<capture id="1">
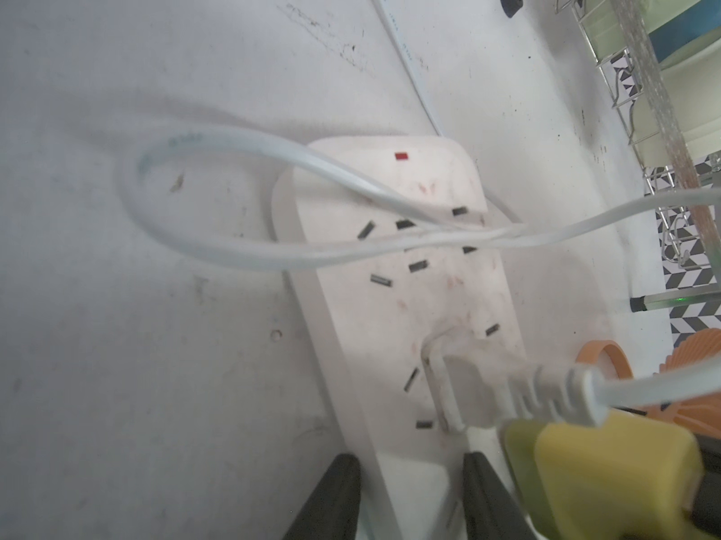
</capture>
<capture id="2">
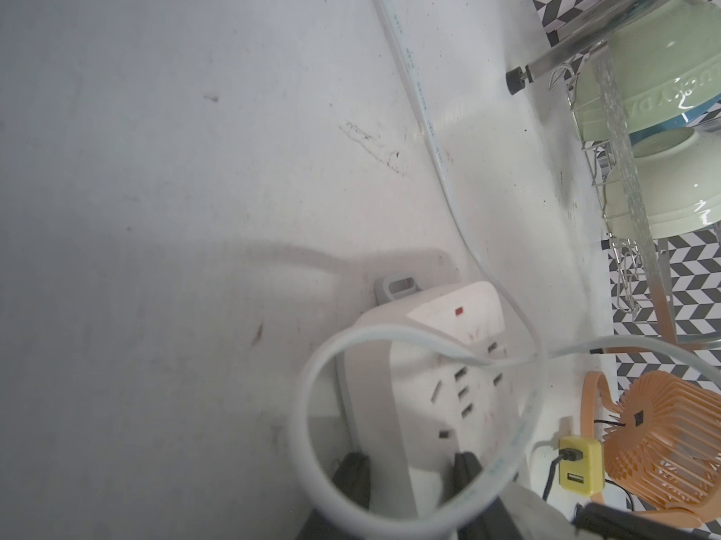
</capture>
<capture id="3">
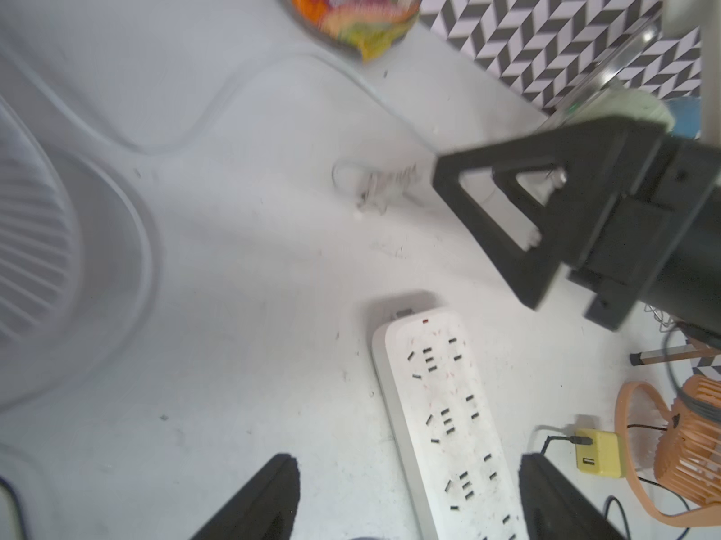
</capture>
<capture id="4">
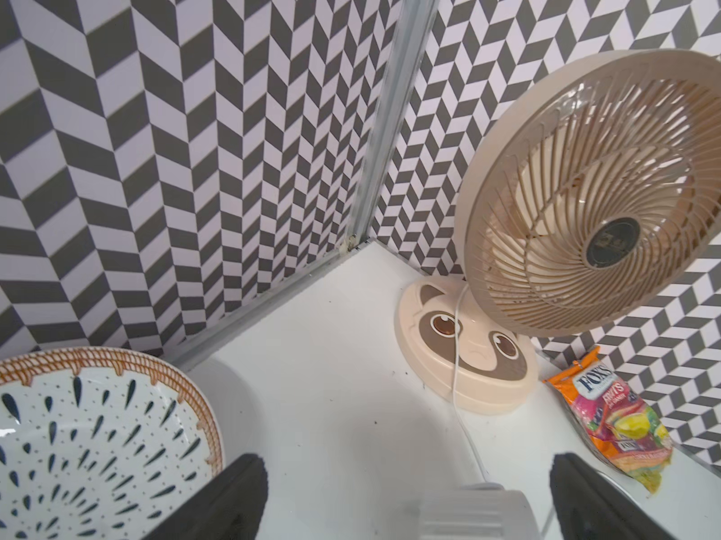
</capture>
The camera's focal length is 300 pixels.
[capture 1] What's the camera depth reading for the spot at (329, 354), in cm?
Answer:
It's 9.6 centimeters away.
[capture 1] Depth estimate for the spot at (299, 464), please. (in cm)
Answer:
Somewhere near 9.3 centimeters.
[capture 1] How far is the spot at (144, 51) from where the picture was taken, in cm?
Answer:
Around 8.7 centimeters.
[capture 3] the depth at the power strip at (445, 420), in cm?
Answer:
Roughly 23.2 centimeters.
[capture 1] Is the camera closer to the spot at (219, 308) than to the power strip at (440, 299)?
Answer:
yes
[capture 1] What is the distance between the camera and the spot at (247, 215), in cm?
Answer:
9.4 centimeters.
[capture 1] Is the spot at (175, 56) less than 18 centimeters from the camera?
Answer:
yes
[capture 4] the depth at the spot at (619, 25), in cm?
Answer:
Maybe 30.0 centimeters.
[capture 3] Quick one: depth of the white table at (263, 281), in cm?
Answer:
21.7 centimeters, roughly.
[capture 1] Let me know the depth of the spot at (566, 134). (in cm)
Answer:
Roughly 28.3 centimeters from the viewpoint.
